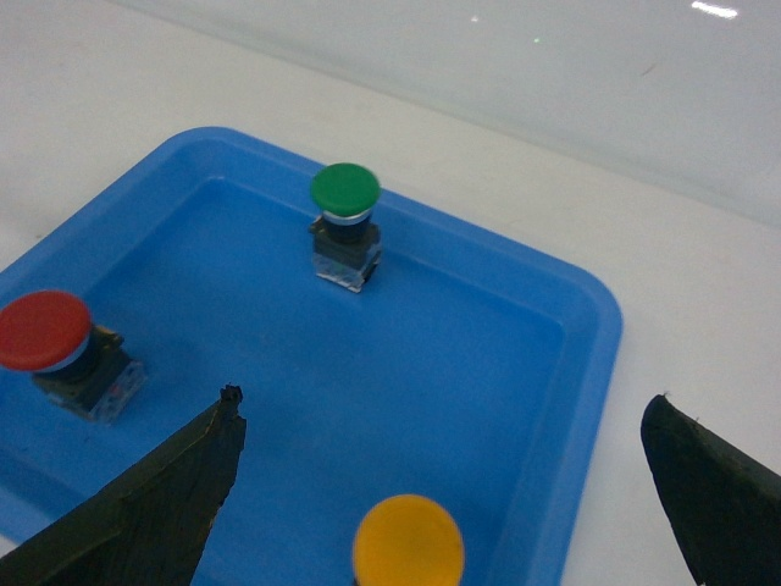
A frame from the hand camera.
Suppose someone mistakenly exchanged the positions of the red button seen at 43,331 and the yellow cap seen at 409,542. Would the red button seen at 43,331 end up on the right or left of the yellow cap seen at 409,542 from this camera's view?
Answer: right
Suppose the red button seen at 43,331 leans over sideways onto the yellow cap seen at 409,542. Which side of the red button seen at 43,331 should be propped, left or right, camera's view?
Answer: right
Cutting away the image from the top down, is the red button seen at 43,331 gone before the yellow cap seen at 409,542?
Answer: yes
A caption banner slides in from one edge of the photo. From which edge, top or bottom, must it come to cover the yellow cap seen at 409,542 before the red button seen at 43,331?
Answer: bottom
